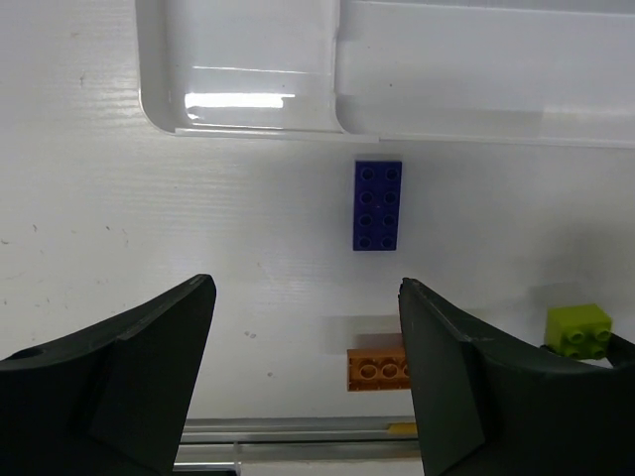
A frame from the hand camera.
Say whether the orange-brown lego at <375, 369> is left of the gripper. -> No
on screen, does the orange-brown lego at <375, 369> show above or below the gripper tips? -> Below
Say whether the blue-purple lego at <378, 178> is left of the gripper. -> No
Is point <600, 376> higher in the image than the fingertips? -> No
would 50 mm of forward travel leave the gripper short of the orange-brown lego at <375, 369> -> No
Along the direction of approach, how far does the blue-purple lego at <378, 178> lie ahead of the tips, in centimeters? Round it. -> 12 cm
